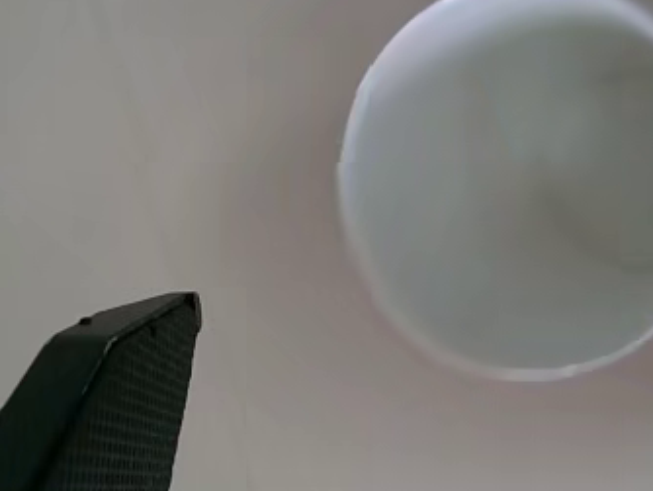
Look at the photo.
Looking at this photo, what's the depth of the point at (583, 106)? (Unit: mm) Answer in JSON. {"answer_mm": 190}
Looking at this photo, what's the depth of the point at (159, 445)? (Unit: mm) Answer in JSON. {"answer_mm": 90}
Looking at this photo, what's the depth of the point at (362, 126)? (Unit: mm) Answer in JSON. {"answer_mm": 157}
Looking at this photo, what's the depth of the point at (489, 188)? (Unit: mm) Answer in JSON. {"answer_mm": 187}
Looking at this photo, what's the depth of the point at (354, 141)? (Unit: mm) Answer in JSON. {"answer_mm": 157}
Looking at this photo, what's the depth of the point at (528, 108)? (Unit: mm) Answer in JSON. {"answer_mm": 189}
